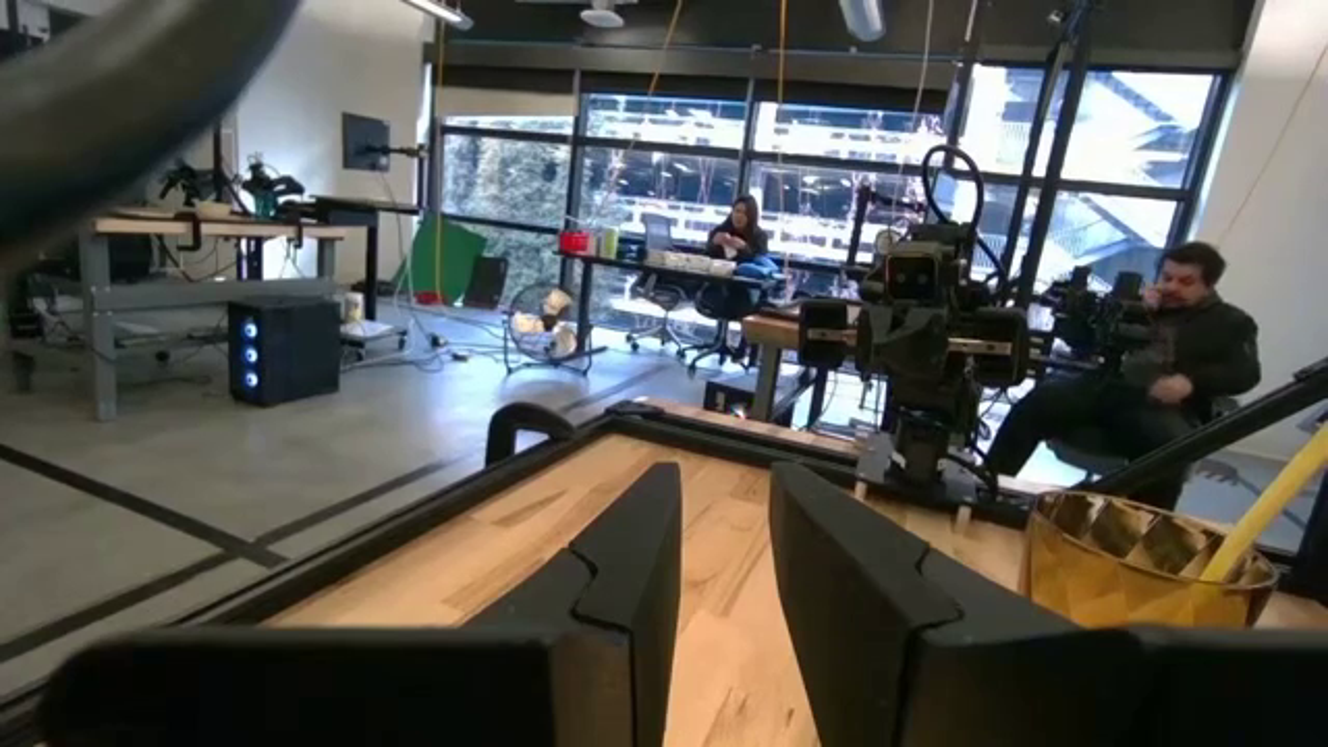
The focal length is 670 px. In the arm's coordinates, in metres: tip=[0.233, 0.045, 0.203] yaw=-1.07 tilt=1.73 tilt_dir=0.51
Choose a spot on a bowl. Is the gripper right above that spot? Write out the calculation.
Bowl: pixel (1090, 563)
Spot straight below the gripper: below the image
Offset right in the image ≈ 0.172 m
Offset up in the image ≈ 0.154 m
Image right, in the arm's axes = (cos(yaw), sin(yaw)) = (cos(-1.07), sin(-1.07)) = (0.480, -0.877)
Image up, in the arm's axes = (-sin(yaw), cos(yaw)) = (0.877, 0.480)
Move = offset right × image right + offset up × image up = 0.172 × (0.480, -0.877) + 0.154 × (0.877, 0.480) = (0.218, -0.077) m
Target = tip + move = (0.233, 0.045) + (0.218, -0.077) = (0.451, -0.032) m
Distance to move = √(0.218² + (-0.077)²) = 0.231 m
Lined up (within 0.02 m)? 0.231 ≥ 0.02, so no
